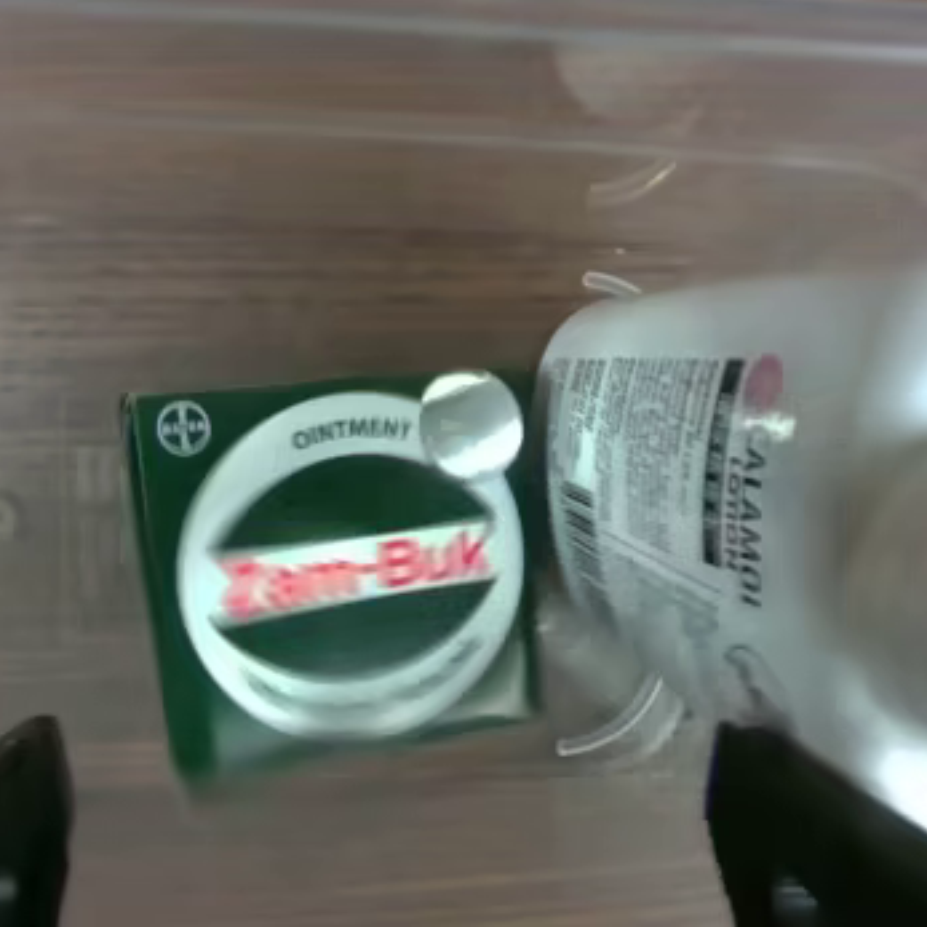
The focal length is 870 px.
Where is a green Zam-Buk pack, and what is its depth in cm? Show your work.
Location: (332, 557)
Edges: (149, 591), (529, 551)
Size in the image = √((529 - 149)² + (591 - 551)²) = 382 px
True size ≈ 6.5 cm
Distance from the camera = focal length × true size / size in the image = 870 × 6.5 / 382 = 14.8 cm
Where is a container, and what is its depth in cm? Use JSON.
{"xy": [94, 182], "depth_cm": 16.4}
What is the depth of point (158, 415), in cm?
14.3
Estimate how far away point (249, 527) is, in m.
0.145
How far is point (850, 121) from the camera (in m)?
0.176
